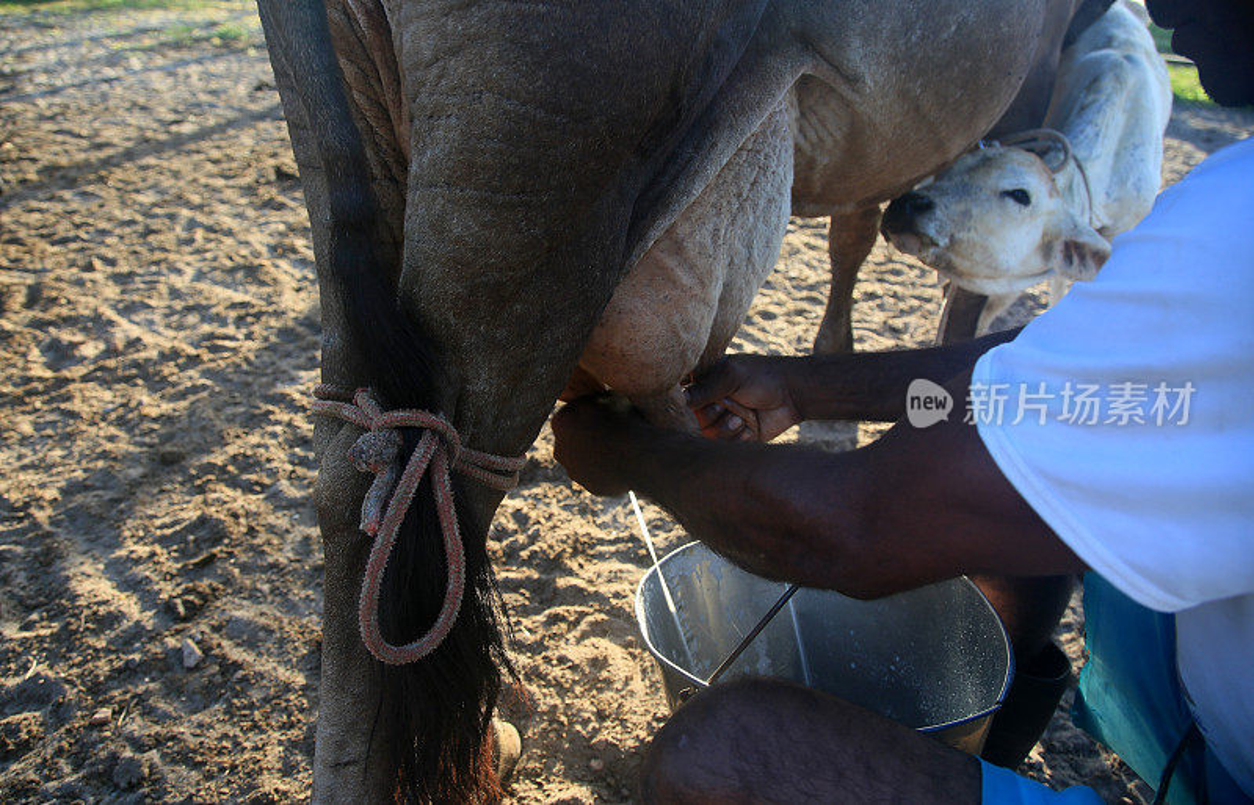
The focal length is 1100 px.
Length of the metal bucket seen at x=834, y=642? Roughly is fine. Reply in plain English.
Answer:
The actual length of the metal bucket seen at x=834, y=642 is close to 13 in.
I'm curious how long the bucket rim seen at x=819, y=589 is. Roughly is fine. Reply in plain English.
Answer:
The true length of the bucket rim seen at x=819, y=589, not its pixel size, is 11 in.
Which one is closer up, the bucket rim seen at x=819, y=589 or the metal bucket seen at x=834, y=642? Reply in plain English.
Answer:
Comparing the bucket rim seen at x=819, y=589 and the metal bucket seen at x=834, y=642, the smaller distance from the camera belongs to the bucket rim.
